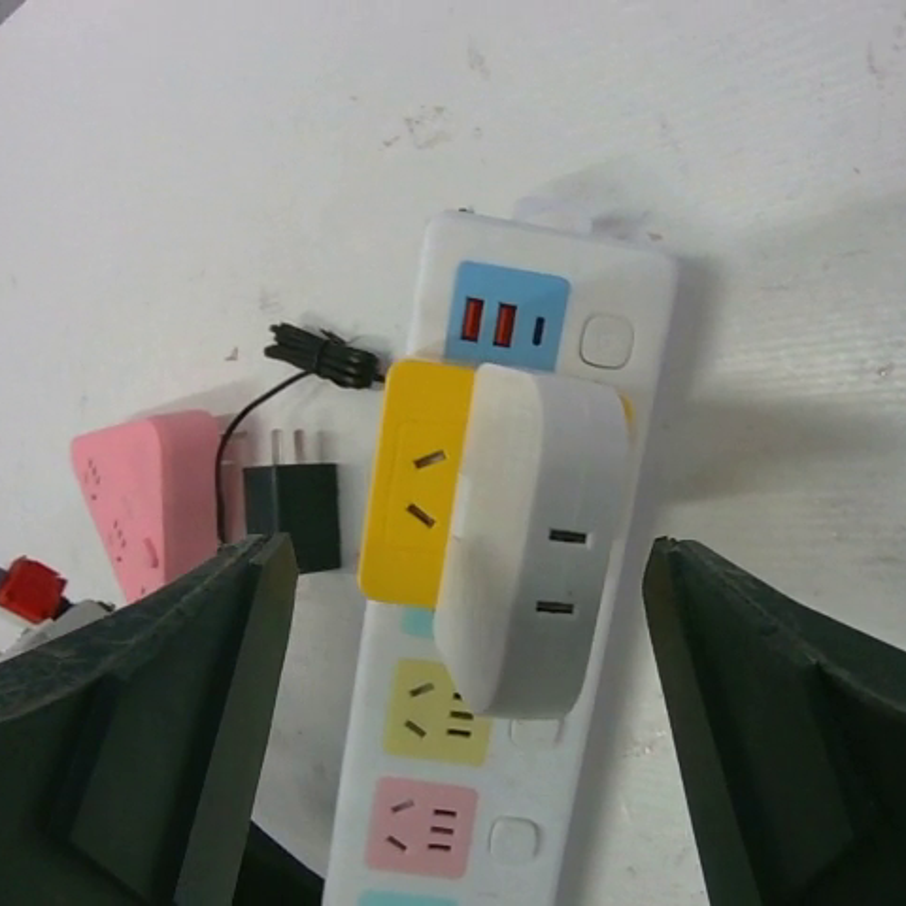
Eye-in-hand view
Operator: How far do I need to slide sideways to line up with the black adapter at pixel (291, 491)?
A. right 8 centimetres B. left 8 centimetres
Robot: B
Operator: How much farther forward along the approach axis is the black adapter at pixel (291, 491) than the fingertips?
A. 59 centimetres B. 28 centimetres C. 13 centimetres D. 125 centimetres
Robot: C
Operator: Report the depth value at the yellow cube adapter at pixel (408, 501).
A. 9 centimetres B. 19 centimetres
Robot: B
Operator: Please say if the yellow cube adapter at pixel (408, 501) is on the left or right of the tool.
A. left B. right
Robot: A
